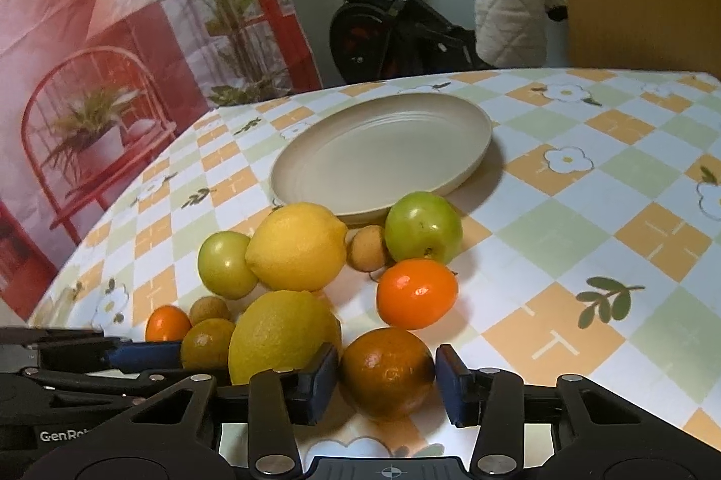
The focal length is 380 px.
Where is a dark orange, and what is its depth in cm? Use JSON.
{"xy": [386, 373], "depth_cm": 14.3}
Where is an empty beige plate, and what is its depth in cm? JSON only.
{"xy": [383, 150], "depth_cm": 34.3}
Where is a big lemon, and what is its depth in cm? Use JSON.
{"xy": [283, 337], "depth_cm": 16.9}
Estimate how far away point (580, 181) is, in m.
0.255
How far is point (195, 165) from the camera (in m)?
0.473
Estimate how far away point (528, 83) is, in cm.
39.6
